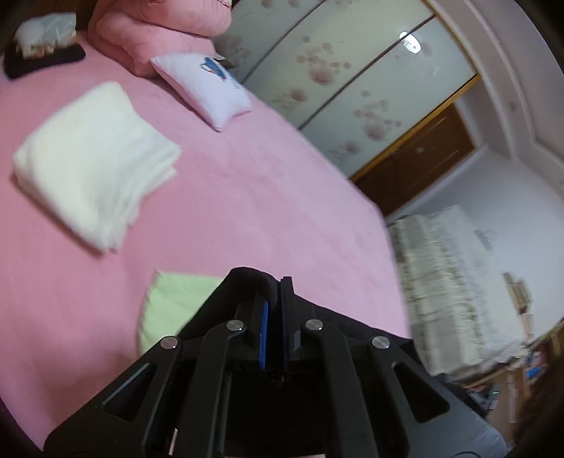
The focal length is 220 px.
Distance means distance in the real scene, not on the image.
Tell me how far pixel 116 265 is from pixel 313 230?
57.0 cm

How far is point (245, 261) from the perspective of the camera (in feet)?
1.475

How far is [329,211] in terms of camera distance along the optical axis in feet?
2.833

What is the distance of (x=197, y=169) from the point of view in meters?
0.497

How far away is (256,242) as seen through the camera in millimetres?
503

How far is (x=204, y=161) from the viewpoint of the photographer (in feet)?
1.743

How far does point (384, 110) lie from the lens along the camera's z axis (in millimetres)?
1677

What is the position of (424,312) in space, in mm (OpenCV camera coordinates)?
(1124, 654, 1269)

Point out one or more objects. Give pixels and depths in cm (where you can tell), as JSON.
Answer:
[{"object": "rolled pink quilt", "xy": [158, 31]}, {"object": "bed", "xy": [246, 197], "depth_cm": 56.8}, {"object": "small white pillow", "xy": [208, 88]}, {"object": "black garment", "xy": [338, 323]}]

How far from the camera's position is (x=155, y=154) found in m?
0.339

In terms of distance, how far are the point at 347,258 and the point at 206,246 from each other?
53.1 centimetres

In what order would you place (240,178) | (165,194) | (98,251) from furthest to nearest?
(240,178) → (165,194) → (98,251)

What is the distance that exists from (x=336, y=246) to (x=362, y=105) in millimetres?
1665

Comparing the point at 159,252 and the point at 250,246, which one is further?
the point at 250,246

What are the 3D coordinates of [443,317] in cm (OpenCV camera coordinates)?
(121.3, 66.1, 112.9)

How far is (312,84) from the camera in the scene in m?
1.682

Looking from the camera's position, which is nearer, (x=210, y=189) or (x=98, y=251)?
(x=98, y=251)

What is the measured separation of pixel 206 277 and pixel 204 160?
12.75 inches
